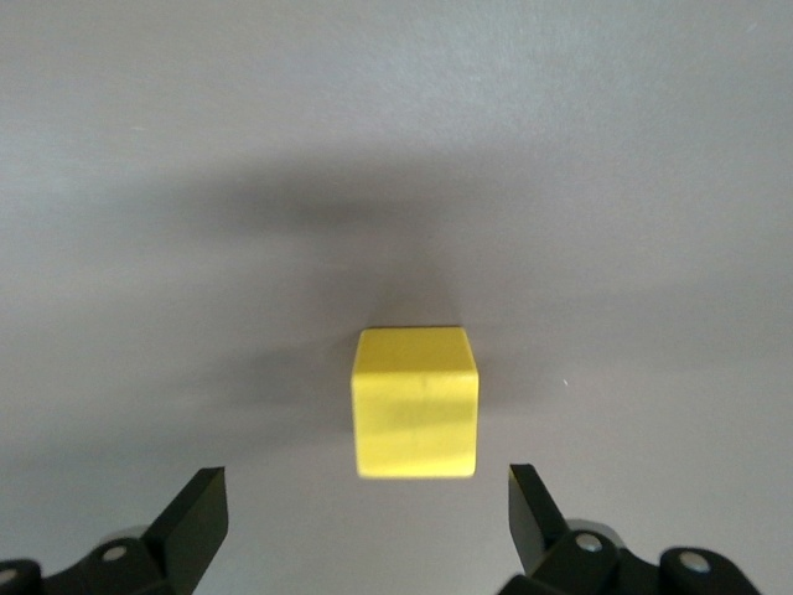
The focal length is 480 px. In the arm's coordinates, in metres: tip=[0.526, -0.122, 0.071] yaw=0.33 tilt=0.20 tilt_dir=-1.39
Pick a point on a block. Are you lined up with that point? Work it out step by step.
Block: at (414, 401)
Spot straight below the gripper: (374, 423)
Error right in the picture ~ 0.015 m
Error up in the picture ~ 0.011 m
Picture right, in the arm's axes = (cos(yaw), sin(yaw)) = (cos(0.33), sin(0.33)) = (0.946, 0.324)
Picture up, in the arm's axes = (-sin(yaw), cos(yaw)) = (-0.324, 0.946)
Move = error right * picture right + error up * picture up = 0.015 * (0.946, 0.324) + 0.011 * (-0.324, 0.946) = (0.011, 0.015) m
Target = tip + move = (0.526, -0.122) + (0.011, 0.015) = (0.537, -0.107) m
Length of the move = sqrt(0.011**2 + 0.015**2) = 0.019 m
Lined up (within 0.02 m)? 0.019 < 0.02, so yes
